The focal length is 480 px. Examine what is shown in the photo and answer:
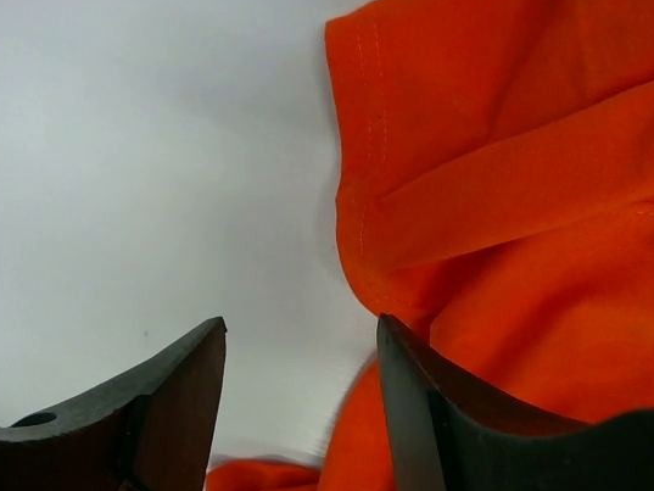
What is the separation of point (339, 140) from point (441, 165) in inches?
2.02

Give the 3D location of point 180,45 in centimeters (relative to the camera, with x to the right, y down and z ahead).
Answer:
(-6.1, -8.4, 20.3)

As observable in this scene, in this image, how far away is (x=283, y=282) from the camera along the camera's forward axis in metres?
0.235

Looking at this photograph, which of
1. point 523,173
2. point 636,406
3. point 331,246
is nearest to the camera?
point 523,173

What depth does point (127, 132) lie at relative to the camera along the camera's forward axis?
0.728 ft

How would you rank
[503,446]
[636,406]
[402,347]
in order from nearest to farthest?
[503,446], [402,347], [636,406]

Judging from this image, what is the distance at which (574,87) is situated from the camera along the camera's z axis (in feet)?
0.464

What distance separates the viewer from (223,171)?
22.0 cm

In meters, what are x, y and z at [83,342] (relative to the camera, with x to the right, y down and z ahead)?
(-0.143, 0.057, 0.276)

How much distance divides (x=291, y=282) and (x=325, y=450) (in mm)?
107

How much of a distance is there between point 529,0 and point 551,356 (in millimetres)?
115

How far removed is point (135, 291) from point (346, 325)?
0.376 ft

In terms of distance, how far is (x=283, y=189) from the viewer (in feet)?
0.713

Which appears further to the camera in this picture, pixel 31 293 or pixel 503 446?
pixel 31 293

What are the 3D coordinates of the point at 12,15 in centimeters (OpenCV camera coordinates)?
(-13.9, -10.2, 21.2)

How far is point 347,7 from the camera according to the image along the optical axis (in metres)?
0.185

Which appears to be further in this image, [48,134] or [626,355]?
[48,134]

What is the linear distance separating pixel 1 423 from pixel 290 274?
0.820 ft

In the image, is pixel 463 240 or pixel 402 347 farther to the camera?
pixel 463 240

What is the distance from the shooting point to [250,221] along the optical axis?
0.226 meters

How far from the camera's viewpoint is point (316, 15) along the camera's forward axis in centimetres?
18.8

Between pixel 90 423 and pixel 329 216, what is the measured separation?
0.159 m

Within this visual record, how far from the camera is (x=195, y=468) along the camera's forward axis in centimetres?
10.7
